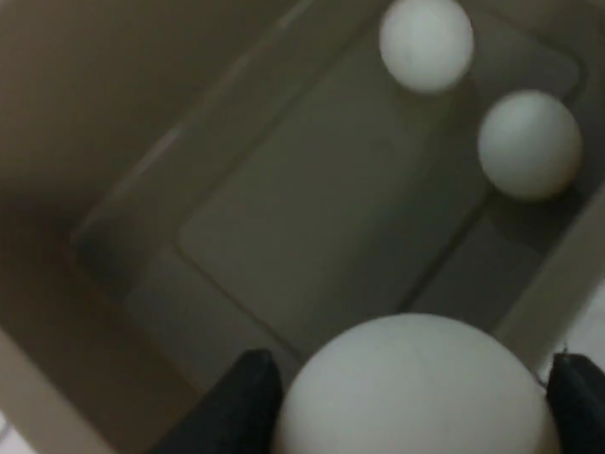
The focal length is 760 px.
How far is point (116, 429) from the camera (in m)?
0.211
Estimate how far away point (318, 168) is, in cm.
33.4
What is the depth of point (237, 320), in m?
0.308
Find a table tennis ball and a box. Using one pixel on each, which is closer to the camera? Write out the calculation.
Table tennis ball: pixel (415, 429), depth ≈ 9.2 cm
Box: pixel (163, 190), depth ≈ 33.8 cm
Compare the depths: 9.2 < 33.8
Closer to the camera: table tennis ball
